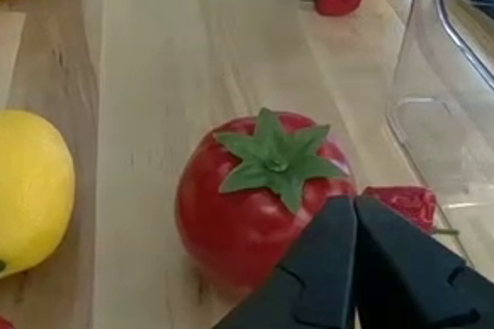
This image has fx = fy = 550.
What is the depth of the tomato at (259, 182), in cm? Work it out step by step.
Physical span ~ 6.6 cm
Edge pixels: (188, 250), (320, 125)
Span in the image = sqrt((320 - 188)**2 + (250 - 125)**2) = 182 px
Depth = focal length * physical span / span in the image = 550 * 6.6 / 182 = 19.9 cm
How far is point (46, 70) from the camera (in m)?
0.30
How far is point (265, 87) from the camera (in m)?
0.33
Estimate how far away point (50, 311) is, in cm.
19.9
